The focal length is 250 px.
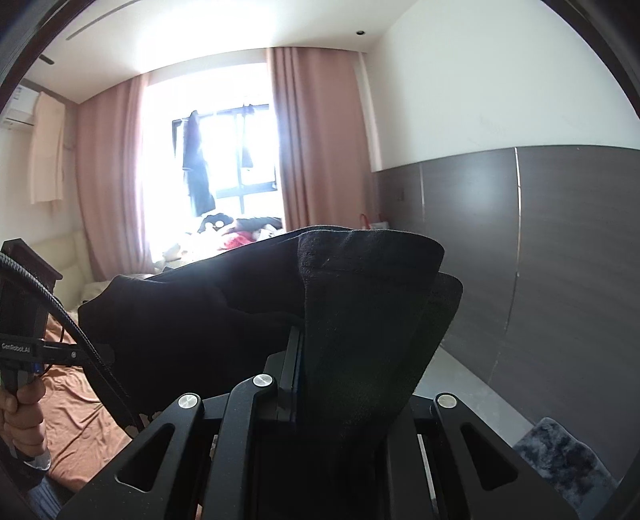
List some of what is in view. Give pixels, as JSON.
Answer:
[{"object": "grey fluffy rug", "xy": [560, 459]}]

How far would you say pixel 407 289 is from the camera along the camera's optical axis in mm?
69

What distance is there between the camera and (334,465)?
6.7 centimetres

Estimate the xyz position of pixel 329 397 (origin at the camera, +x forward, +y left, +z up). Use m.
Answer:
(0.072, -0.004, -0.039)

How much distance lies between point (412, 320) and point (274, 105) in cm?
169.2

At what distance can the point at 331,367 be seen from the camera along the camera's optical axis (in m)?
0.074

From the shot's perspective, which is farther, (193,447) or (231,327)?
(231,327)

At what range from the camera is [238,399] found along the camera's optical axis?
0.229ft

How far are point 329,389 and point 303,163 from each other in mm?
1585

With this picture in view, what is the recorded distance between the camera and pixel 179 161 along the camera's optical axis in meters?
1.518

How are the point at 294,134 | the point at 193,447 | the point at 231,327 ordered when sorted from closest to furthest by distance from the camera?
the point at 193,447 → the point at 231,327 → the point at 294,134

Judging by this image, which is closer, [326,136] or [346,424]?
[346,424]

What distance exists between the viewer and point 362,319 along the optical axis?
0.239 feet

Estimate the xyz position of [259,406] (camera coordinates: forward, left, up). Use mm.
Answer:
(70, 18, -43)

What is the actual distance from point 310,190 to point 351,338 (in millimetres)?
1555

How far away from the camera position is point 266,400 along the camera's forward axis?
0.243 ft

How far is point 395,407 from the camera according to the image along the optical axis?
0.215ft

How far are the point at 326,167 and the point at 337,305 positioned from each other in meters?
1.609
